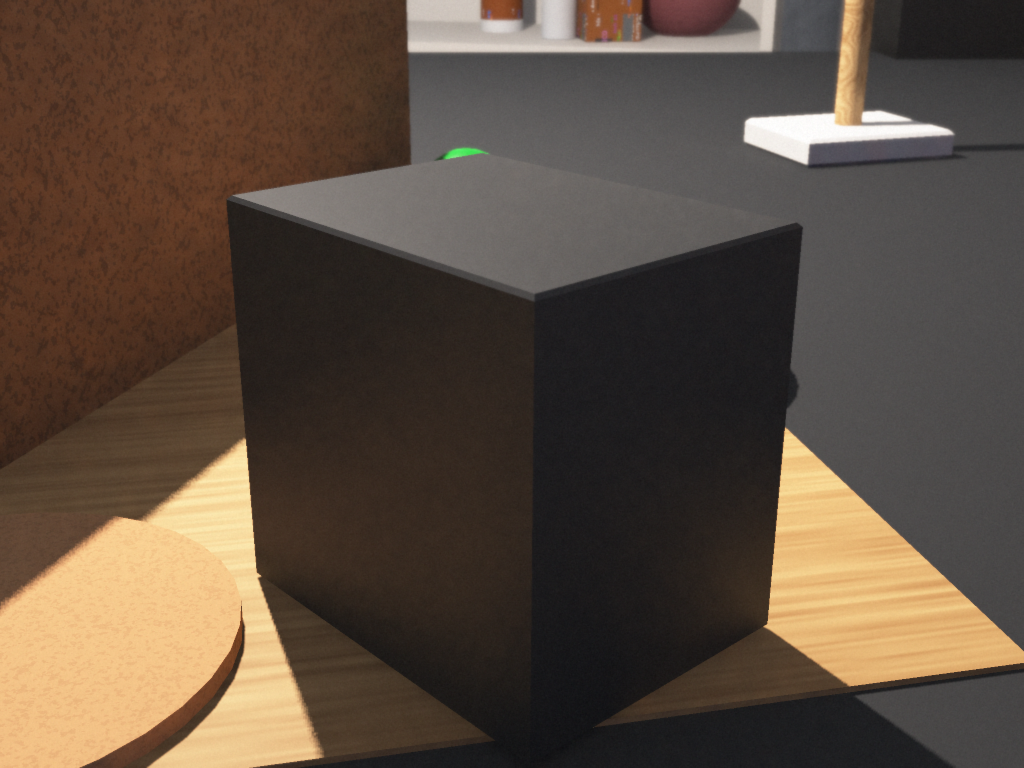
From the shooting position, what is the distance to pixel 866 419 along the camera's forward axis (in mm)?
346

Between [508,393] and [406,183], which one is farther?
[406,183]

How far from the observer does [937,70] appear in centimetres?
102.4

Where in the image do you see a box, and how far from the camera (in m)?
(516, 427), 0.187 m

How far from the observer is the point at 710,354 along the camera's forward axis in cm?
20.8

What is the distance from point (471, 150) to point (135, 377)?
185 millimetres

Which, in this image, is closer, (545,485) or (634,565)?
(545,485)

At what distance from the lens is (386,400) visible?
0.692 ft

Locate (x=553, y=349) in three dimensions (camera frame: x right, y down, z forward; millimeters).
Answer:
(6, -5, 182)

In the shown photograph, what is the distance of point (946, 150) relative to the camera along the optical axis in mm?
684

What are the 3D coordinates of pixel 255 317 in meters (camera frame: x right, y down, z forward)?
(-0.048, -0.013, 0.237)

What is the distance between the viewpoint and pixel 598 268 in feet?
0.622

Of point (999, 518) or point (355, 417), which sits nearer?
point (355, 417)

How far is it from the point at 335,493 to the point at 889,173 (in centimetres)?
49.3

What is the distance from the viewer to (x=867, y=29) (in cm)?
67.4

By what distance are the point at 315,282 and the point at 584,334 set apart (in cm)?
5.6

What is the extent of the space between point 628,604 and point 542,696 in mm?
22

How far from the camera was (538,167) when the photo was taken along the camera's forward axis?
0.848 feet
